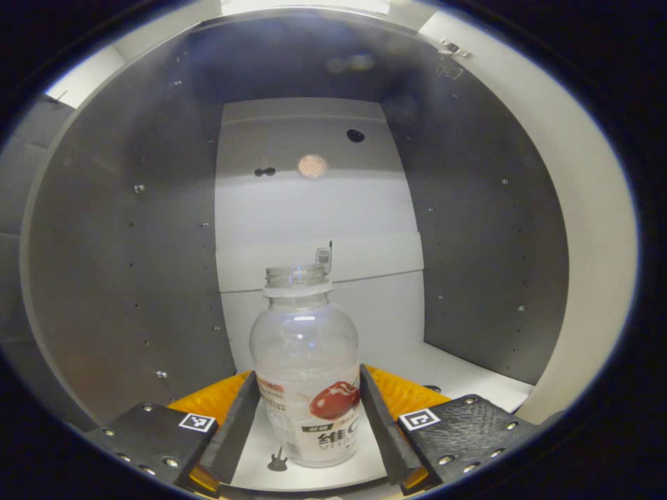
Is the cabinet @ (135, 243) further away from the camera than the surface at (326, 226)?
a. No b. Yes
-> a
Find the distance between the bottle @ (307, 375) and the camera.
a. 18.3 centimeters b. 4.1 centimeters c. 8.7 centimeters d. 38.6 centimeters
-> c
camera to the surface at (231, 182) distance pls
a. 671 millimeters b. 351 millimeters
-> b
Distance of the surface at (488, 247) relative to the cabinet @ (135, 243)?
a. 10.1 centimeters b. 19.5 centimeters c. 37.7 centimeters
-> c
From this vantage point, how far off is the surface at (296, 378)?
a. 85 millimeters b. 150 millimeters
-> a
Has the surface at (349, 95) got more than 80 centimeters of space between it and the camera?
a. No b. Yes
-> a
